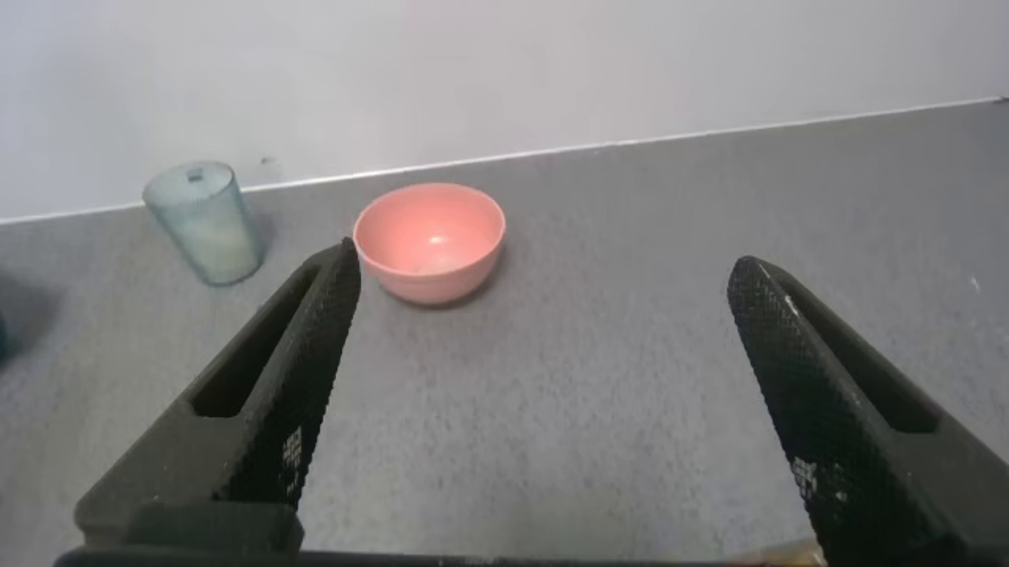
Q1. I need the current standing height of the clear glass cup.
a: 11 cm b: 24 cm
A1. a: 11 cm

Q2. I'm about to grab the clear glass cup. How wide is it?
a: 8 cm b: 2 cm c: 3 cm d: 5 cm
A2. a: 8 cm

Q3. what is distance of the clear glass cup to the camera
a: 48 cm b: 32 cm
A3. a: 48 cm

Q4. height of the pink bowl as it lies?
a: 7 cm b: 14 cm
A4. a: 7 cm

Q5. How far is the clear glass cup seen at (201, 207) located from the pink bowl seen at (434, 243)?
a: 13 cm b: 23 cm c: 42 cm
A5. b: 23 cm

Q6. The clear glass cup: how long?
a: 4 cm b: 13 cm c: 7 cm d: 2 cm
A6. b: 13 cm

